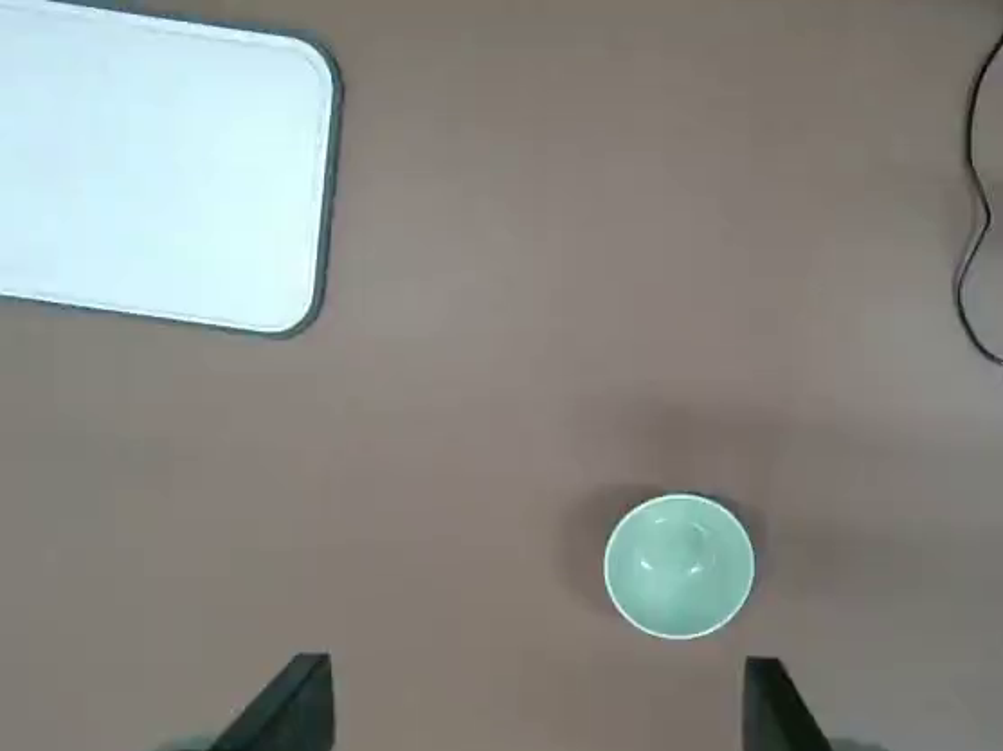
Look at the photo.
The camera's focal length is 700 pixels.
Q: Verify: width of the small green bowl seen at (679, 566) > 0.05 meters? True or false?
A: true
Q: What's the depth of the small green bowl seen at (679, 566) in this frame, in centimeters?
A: 59.8
